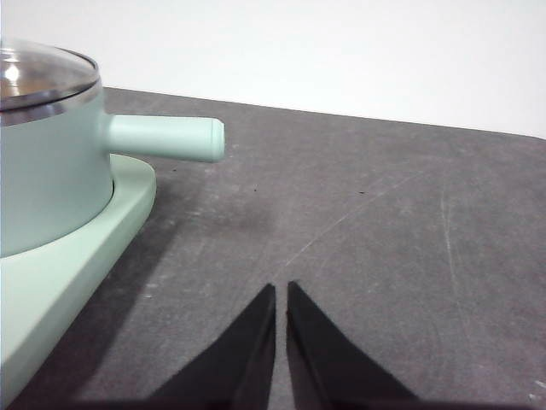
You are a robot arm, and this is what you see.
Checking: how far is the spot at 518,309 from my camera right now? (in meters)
0.310 m
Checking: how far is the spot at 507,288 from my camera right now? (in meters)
0.331 m
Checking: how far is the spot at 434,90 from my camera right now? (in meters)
0.665 m
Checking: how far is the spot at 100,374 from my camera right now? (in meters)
0.233 m
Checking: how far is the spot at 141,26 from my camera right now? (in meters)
0.666 m
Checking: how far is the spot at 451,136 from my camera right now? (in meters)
0.655 m
